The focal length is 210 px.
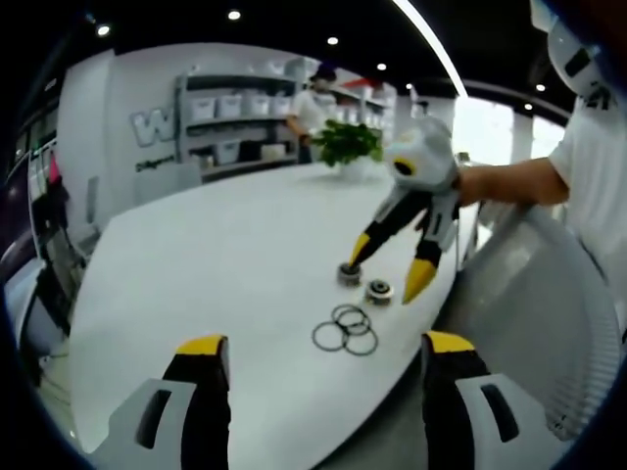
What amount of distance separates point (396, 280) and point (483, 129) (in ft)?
17.019

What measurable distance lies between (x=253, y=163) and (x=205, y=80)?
1.183m

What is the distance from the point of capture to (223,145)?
2.047 metres

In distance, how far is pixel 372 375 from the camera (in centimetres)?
18.5

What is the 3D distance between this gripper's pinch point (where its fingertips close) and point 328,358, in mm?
117

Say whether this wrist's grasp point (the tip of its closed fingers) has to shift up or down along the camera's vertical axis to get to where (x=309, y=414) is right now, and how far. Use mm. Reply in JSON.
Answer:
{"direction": "down", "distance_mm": 106}

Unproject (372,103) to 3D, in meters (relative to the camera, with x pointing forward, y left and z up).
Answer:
(3.257, -0.998, 2.625)

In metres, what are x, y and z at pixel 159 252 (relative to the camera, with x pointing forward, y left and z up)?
(0.396, 0.391, -0.026)

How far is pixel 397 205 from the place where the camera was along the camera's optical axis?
250mm

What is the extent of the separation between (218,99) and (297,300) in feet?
7.367

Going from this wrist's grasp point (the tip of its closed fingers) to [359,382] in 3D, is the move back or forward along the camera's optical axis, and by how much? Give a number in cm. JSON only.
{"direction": "forward", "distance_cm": 6.3}

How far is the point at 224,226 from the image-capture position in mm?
515

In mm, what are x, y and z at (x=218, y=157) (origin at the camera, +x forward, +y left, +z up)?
(2073, 1171, 973)

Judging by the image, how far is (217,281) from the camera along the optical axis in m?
0.319

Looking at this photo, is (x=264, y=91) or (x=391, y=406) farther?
(x=264, y=91)

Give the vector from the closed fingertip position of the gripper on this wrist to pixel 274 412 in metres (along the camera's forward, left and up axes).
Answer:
(0.031, 0.047, -0.106)

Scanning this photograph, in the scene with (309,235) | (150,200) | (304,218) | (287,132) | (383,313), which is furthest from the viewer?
(287,132)

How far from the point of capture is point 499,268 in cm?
23.7

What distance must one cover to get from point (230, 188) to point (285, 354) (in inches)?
34.01

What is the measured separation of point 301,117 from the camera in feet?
5.306

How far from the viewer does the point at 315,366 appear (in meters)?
0.197

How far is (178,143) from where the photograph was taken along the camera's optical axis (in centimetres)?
188.3

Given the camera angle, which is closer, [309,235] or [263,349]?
[263,349]

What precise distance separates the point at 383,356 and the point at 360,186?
780mm

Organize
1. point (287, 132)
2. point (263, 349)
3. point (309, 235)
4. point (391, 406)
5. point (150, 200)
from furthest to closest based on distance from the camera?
point (287, 132) → point (150, 200) → point (309, 235) → point (263, 349) → point (391, 406)

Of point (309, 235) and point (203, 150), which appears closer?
point (309, 235)

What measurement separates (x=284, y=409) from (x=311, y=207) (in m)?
0.555
